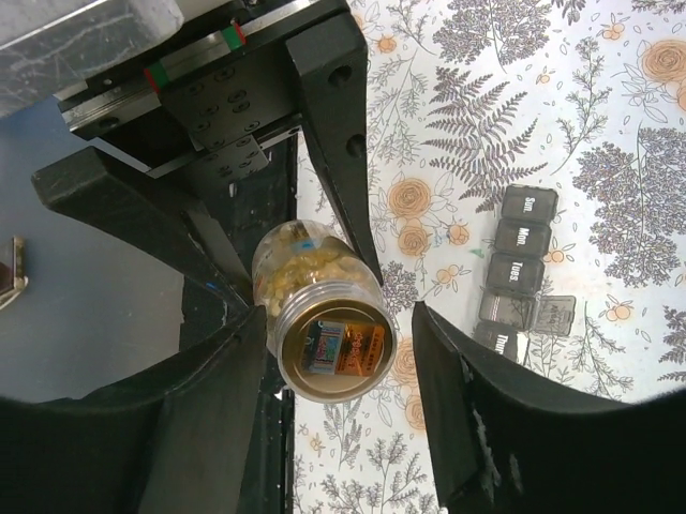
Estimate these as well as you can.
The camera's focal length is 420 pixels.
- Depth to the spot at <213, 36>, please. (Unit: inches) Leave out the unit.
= 4.6
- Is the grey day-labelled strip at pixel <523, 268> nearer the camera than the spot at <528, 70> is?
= Yes.
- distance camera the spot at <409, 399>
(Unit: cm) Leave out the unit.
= 34.8
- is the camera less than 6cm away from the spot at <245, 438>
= No.
